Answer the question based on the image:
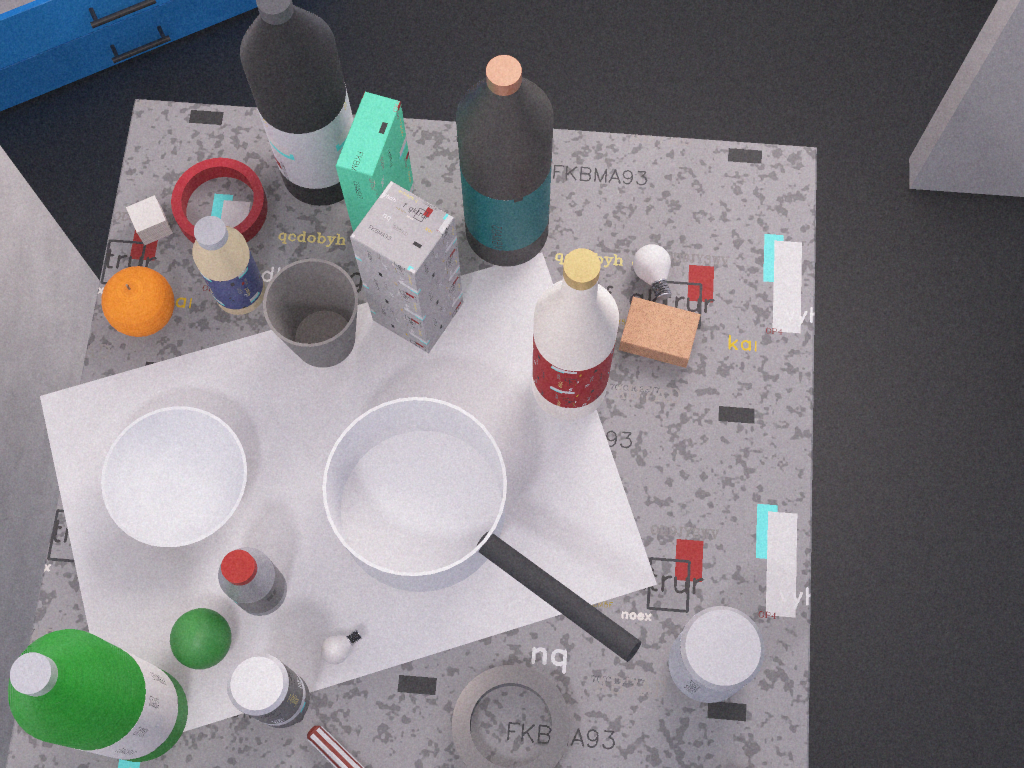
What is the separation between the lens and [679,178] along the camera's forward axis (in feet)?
4.846

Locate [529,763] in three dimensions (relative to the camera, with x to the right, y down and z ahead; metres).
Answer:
(0.016, 0.347, 1.260)

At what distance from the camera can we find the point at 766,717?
51.02 inches

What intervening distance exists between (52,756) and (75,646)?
283 mm

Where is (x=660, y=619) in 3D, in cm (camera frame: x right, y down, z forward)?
(14.3, 22.6, 132.6)

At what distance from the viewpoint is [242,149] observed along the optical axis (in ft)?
4.892

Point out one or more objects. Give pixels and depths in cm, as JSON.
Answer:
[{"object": "cup", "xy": [313, 310], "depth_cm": 142.1}, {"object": "pot", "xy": [436, 507], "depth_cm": 135.8}]

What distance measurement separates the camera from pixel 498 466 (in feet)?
4.296

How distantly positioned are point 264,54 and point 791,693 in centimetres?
76.3

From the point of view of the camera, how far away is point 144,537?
1.315m

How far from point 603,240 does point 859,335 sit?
42.81 inches

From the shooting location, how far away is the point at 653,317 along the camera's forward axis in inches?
55.04

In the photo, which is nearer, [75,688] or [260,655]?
[75,688]

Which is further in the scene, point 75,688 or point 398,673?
point 398,673

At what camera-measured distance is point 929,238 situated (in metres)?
2.471

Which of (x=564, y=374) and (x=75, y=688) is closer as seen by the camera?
(x=75, y=688)

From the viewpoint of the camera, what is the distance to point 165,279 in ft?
4.592

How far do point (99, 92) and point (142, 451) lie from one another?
1.417 metres
